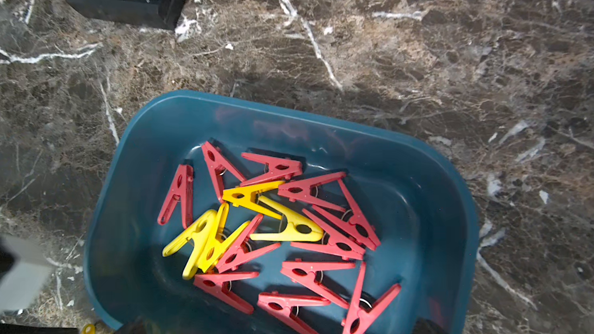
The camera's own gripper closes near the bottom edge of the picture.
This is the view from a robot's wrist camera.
* **side offset from the jaws to the teal storage box at 436,188:** 10.1 cm right
* **end effector to the teal storage box at 436,188 axial:** 8.9 cm
